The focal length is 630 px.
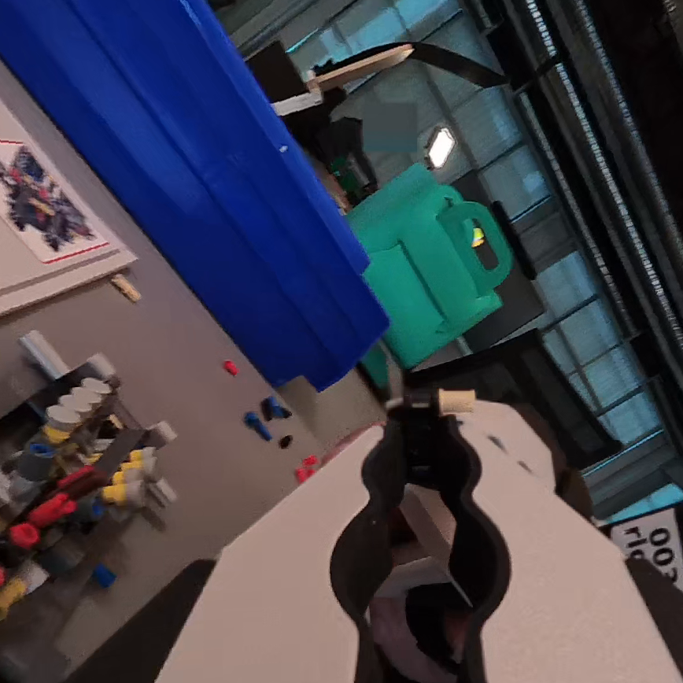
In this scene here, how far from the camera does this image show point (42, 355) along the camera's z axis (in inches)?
9.06

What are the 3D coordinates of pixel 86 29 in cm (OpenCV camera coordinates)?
(-13.2, -15.6, 42.2)

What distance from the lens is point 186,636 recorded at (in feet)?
0.259

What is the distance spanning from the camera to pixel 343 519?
0.100 m

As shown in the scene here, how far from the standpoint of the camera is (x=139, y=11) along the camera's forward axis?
16.40 inches

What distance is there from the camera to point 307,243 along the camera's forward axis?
0.450 metres

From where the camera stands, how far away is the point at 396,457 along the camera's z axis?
0.413 ft

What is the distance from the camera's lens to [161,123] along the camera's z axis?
1.423ft

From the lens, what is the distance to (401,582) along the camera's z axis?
0.581ft

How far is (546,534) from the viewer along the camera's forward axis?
9.4cm
